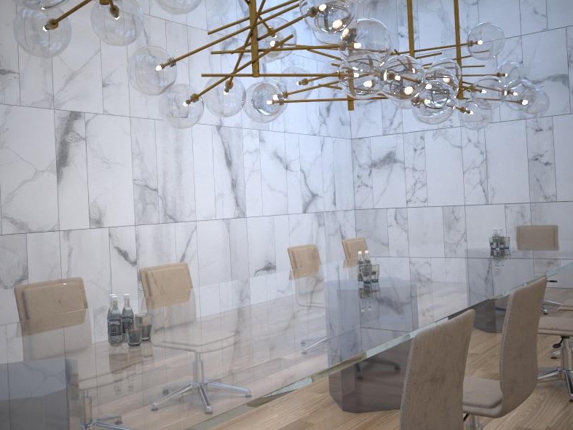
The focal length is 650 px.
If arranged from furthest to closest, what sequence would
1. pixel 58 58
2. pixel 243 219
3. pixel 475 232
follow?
pixel 475 232
pixel 243 219
pixel 58 58

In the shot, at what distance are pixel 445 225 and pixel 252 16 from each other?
7.47 m

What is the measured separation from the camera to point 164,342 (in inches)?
112

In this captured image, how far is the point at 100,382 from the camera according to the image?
2.21 m

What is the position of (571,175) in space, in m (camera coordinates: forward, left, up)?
(9.31, -4.08, 0.57)

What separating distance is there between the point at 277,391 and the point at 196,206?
6.34m

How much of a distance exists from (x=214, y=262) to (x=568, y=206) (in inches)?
202

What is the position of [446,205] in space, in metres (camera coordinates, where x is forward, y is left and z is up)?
(10.44, -2.58, 0.16)

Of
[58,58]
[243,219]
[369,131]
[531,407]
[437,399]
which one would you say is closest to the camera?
[437,399]

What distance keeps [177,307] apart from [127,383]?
165 centimetres

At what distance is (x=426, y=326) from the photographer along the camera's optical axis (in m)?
2.92

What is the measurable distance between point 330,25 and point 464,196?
765 centimetres

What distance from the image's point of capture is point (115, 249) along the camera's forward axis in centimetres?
717

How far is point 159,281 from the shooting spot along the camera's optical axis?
15.7 ft

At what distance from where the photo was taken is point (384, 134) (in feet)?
36.2

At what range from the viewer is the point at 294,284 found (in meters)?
4.63

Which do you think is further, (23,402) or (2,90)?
(2,90)

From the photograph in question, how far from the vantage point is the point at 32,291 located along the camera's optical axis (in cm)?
398

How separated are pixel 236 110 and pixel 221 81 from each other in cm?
38

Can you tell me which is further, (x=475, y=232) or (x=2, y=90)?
(x=475, y=232)

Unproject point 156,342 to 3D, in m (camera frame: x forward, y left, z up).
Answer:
(2.85, 0.57, -0.56)

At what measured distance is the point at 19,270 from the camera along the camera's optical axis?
623 cm
